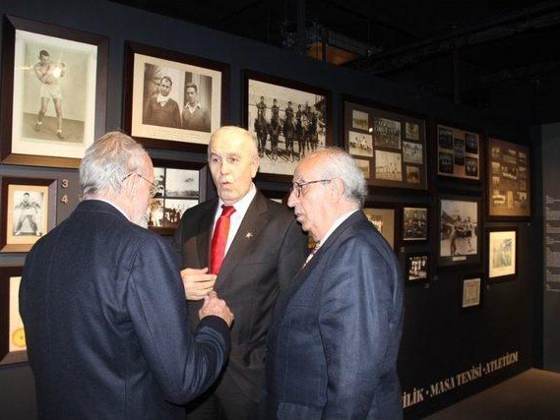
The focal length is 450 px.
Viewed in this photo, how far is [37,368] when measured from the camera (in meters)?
1.27

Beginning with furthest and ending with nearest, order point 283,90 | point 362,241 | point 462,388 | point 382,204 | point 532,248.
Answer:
point 532,248 > point 462,388 > point 382,204 > point 283,90 > point 362,241

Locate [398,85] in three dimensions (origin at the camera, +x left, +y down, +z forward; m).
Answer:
(-1.03, -1.09, 3.97)

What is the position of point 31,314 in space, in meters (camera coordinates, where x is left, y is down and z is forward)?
(0.71, 0.30, 1.28)

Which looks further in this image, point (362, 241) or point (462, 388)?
point (462, 388)

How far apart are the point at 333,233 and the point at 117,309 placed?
2.64 feet

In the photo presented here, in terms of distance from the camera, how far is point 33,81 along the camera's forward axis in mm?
2083

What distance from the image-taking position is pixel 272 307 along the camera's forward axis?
6.84ft

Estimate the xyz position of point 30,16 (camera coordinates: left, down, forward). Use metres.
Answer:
(1.16, -0.90, 2.08)

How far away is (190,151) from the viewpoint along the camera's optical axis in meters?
2.59

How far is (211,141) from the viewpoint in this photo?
7.09 feet

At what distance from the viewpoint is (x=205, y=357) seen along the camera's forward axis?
129 cm

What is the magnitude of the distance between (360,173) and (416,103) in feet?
8.57

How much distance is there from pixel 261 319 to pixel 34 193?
3.95 ft

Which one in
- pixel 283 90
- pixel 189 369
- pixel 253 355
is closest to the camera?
pixel 189 369

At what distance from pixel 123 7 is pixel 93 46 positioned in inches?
11.7

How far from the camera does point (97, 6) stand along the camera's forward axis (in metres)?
2.28

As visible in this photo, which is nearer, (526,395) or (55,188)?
(55,188)

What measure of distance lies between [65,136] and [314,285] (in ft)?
4.70

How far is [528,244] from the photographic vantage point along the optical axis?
5451mm

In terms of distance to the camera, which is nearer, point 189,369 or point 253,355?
point 189,369

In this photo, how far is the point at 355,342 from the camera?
141 cm

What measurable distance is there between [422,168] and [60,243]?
348 cm
